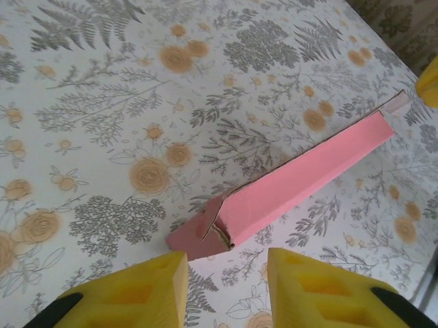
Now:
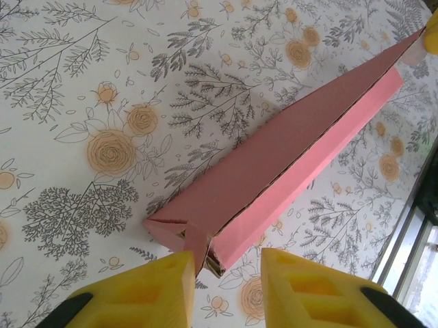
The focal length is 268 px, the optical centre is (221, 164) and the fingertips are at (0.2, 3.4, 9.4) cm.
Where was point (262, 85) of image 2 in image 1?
[281, 140]
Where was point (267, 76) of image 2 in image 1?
[285, 135]
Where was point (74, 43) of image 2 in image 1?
[137, 94]
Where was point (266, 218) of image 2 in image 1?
[274, 209]
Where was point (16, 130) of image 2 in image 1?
[84, 149]
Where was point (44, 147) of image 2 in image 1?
[100, 164]
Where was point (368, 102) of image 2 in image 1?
[361, 140]
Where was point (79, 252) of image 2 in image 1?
[108, 253]
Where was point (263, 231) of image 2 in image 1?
[271, 220]
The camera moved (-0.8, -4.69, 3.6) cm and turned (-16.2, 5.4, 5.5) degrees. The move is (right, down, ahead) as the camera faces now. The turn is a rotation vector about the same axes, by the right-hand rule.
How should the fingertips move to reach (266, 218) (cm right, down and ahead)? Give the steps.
Match in image 1: (274, 209)
Lens distortion: small
With the camera's turn undone = (274, 209) rotated by (16.2, -5.4, -5.5) degrees = (248, 129)
Shift in y = 129 - 218 = -89 px
Pixels from centre = 129 - 164 = -35 px
Depth = (focal length × move down - pixels from centre × move ahead) / shift = (268 × (-4.69) - (-35) × 3.6) / (-89) = (-1256.92 - (-126)) / (-89) = -1130.92 / (-89) = 12.7 cm
Right of the camera = (x - centre x) × depth / focal length = (266 - 221) × 12.7 / 268 = 2.1 cm
Down from the camera = (y - centre y) × depth / focal length = (218 - 164) × 12.7 / 268 = 2.6 cm
Offset = (right, down, depth) - fingertips = (2.1, 2.6, 12.7) - (0.2, 3.4, 9.4) = (1.9, -0.8, 3.3) cm
Would closing now pinch that exact spot? no
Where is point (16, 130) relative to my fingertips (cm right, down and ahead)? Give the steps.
Match in image 1: (84, 149)
Lens distortion: small
With the camera's turn undone = (84, 149) rotated by (16.2, -5.4, -5.5) degrees = (37, 83)
Shift in y = 83 - 130 = -47 px
Pixels from centre = 83 - 164 = -81 px
Depth = (focal length × move down - pixels from centre × move ahead) / shift = (268 × (-4.69) - (-81) × 3.6) / (-47) = (-1256.92 - (-291.6)) / (-47) = -965.32 / (-47) = 20.5 cm
Right of the camera ≈ -15.9 cm
Down from the camera ≈ -2.7 cm
Offset = (right, down, depth) - fingertips = (-15.9, -2.7, 20.5) - (0.2, 3.4, 9.4) = (-16.1, -6.1, 11.1) cm
Would closing now pinch that exact spot? no
